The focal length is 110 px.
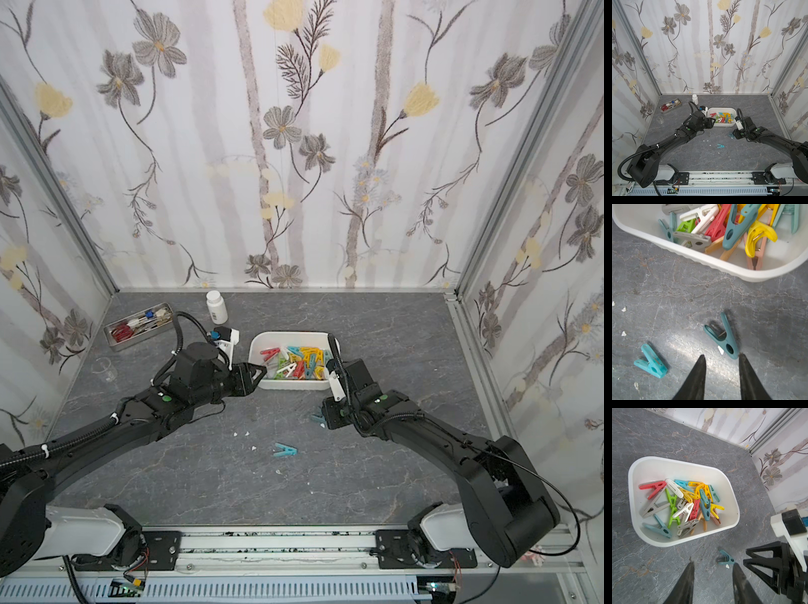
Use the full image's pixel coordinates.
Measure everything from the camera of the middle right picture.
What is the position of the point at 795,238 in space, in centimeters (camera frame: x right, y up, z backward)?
(11.1, 7.7, -13.1)

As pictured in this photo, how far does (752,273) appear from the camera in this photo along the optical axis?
0.297 ft

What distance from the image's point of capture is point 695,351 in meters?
0.170

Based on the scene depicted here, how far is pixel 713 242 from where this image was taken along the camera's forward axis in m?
0.157

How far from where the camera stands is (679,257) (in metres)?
0.193

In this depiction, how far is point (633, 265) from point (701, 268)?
0.464 feet

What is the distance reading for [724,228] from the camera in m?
0.152

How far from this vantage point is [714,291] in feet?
0.551

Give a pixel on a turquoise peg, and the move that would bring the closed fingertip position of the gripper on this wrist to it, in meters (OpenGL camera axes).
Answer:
[651,362], offset (-0.097, -0.037, -0.083)

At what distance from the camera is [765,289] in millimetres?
146

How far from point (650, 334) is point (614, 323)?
0.084 m

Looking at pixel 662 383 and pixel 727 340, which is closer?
pixel 727 340

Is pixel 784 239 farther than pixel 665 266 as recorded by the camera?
No

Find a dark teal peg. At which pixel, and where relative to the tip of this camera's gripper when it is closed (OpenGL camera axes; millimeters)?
(731, 340), offset (19, 2, -46)

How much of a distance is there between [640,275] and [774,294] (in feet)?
0.756

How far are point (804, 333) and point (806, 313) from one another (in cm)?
2.4

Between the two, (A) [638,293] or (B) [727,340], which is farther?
(A) [638,293]

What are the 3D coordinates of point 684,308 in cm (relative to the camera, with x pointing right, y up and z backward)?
(-3.9, -1.0, -18.2)

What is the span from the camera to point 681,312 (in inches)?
7.20
